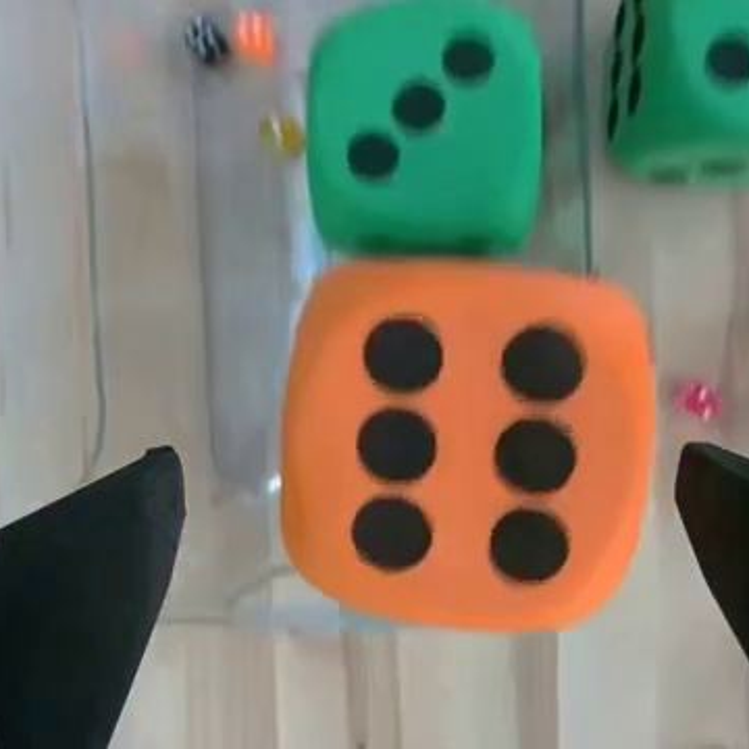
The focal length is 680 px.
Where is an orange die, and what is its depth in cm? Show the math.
Location: (469, 406)
Opposite edges: (284, 431), (652, 459)
Apparent size = √((652 - 284)² + (459 - 431)²) = 369 px
Actual size ≈ 7.9 cm
Depth = focal length × actual size / apparent size = 680 × 7.9 / 369 = 14.6 cm
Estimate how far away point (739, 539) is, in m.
0.09
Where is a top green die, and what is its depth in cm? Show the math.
Location: (423, 94)
Opposite edges: (308, 127), (541, 127)
Apparent size = 541 - 308 = 233 px
Actual size ≈ 7.5 cm
Depth = focal length × actual size / apparent size = 680 × 7.5 / 233 = 21.9 cm
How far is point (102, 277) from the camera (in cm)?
31.6
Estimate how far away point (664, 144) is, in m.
0.24
